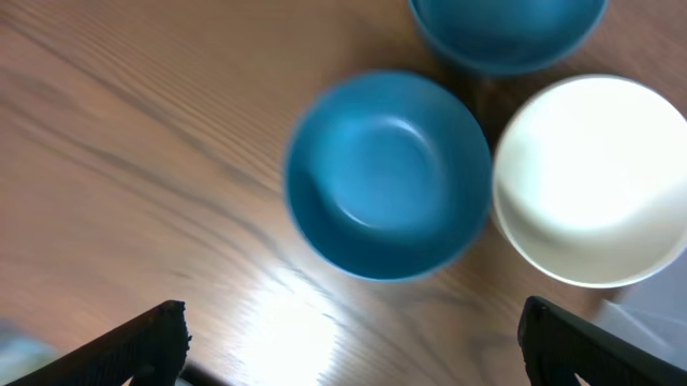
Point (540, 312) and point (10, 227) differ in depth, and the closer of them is point (540, 312).
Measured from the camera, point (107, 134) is 32.9 cm away.
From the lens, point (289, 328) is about 33.6 cm away.
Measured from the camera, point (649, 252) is 28.5 cm away.
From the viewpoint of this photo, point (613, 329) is 34.0 cm away.
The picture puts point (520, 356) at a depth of 33.9 cm.
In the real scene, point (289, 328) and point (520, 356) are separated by 22.8 cm, point to point.
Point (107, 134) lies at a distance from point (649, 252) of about 49.2 cm.
